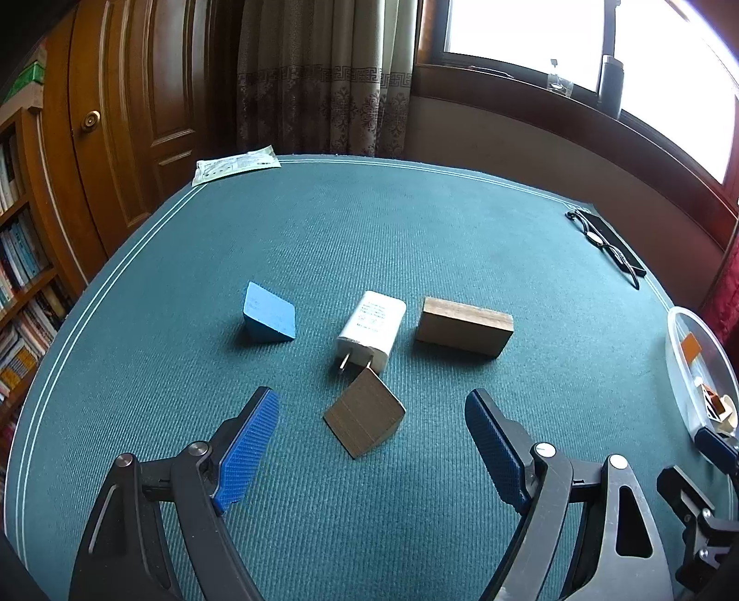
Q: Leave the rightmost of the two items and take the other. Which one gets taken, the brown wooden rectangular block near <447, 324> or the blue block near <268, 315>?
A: The blue block.
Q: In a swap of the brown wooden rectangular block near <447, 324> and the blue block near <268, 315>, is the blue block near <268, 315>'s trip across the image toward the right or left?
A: Right.
